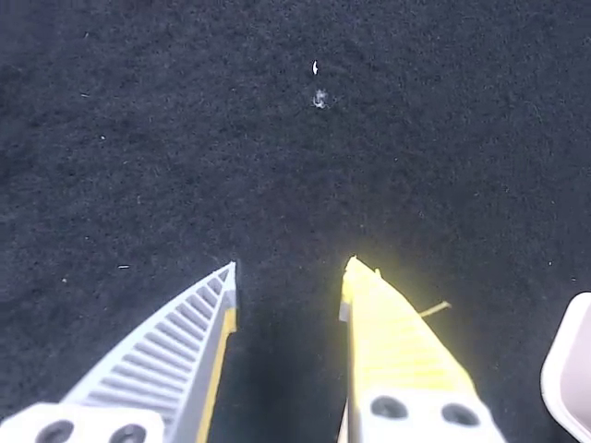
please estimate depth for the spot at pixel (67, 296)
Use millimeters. 146 millimeters
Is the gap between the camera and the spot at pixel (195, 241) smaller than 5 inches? No
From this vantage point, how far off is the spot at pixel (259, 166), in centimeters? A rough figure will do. 18 centimeters
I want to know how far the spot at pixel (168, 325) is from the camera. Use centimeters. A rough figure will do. 10 centimeters
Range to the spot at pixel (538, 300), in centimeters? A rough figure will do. 21 centimeters
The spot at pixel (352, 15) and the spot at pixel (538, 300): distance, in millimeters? 173 millimeters
